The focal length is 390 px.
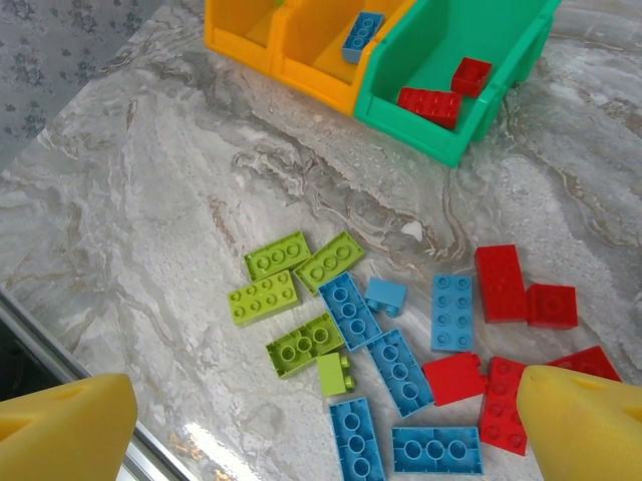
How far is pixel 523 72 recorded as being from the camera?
15.87 inches

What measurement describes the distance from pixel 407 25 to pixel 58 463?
420 millimetres

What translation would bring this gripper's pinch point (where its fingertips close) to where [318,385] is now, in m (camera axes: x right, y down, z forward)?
(-0.004, 0.091, 0.248)

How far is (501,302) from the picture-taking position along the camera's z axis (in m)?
0.319

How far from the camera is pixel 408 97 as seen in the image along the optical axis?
1.346 ft

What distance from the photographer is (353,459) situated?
0.298m

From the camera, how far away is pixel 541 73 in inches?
16.45

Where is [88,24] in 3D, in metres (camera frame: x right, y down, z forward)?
(-0.360, -0.334, 0.597)

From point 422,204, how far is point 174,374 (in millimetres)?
292

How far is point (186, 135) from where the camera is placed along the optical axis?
48.9 cm

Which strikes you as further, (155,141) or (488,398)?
(155,141)

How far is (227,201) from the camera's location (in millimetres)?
436

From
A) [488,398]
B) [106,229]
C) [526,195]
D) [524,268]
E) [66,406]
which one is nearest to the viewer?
[66,406]

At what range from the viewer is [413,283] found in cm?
35.9

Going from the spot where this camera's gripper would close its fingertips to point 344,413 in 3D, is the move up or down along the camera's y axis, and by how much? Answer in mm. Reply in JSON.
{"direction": "down", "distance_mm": 103}

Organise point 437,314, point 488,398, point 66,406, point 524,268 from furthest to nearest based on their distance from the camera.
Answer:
1. point 524,268
2. point 437,314
3. point 488,398
4. point 66,406

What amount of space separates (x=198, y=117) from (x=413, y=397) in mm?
409

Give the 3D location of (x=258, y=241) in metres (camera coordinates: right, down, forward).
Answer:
(-0.067, 0.000, 0.409)

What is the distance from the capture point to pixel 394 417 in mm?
319

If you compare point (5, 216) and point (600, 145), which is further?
point (5, 216)

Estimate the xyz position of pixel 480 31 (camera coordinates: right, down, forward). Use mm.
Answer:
(172, -227, 420)

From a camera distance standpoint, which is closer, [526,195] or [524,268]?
[524,268]

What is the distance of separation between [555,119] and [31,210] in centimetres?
62.0

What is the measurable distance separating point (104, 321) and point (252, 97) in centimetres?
31.1

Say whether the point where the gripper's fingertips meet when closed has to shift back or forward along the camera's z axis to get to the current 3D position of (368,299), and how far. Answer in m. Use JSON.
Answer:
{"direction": "forward", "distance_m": 0.242}

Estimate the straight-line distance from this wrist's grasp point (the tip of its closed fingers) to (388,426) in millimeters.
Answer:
257

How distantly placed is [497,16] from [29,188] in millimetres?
597
